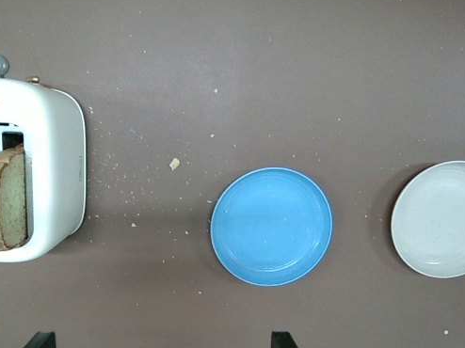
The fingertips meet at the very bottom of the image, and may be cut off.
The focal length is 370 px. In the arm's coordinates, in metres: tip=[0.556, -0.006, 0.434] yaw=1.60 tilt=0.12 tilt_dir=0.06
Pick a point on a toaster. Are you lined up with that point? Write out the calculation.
Toaster: pixel (28, 113)
Going straight down, the gripper lands at: (180, 184)
Gap right in the image ≈ -0.170 m
Gap up in the image ≈ 0.113 m
Image right, in the arm's axes = (cos(yaw), sin(yaw)) = (cos(1.60), sin(1.60)) = (-0.029, 1.000)
Image up, in the arm's axes = (-sin(yaw), cos(yaw)) = (-1.000, -0.029)
Move = gap right × image right + gap up × image up = -0.170 × (-0.029, 1.000) + 0.113 × (-1.000, -0.029) = (-0.108, -0.173) m
Target = tip + move = (0.556, -0.006) + (-0.108, -0.173) = (0.448, -0.179) m
Length of the move = √((-0.108)² + (-0.173)²) = 0.204 m
Lined up (within 0.02 m)? 0.204 ≥ 0.02, so no
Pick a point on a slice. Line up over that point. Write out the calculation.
Slice: pixel (3, 211)
Going straight down, the gripper lands at: (180, 184)
Gap right in the image ≈ -0.181 m
Gap up in the image ≈ 0.011 m (measured parallel to the ground, though from here the point appears below the landing spot)
Image right, in the arm's axes = (cos(yaw), sin(yaw)) = (cos(1.60), sin(1.60)) = (-0.029, 1.000)
Image up, in the arm's axes = (-sin(yaw), cos(yaw)) = (-1.000, -0.029)
Move = gap right × image right + gap up × image up = -0.181 × (-0.029, 1.000) + 0.011 × (-1.000, -0.029) = (-0.006, -0.181) m
Target = tip + move = (0.556, -0.006) + (-0.006, -0.181) = (0.550, -0.187) m
Length of the move = √((-0.006)² + (-0.181)²) = 0.181 m
Lined up already (within 0.02 m)? 0.181 ≥ 0.02, so no
